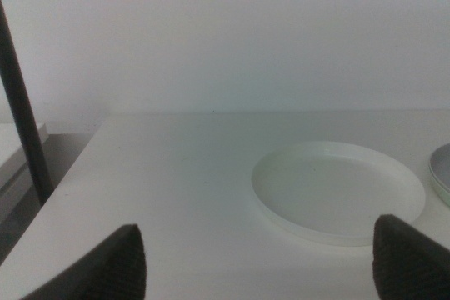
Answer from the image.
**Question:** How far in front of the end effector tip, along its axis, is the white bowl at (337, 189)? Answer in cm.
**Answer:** Around 27.5 centimetres forward.

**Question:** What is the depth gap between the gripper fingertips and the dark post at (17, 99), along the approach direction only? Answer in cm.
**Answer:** About 28.8 centimetres.

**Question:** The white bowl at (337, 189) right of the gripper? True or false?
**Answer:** True.

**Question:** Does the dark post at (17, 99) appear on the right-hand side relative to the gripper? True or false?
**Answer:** False.

